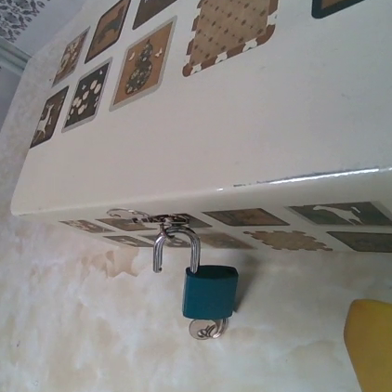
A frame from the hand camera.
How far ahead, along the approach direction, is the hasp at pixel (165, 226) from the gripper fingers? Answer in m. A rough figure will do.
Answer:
0.06 metres
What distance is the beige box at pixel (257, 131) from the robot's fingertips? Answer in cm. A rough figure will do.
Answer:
6 centimetres
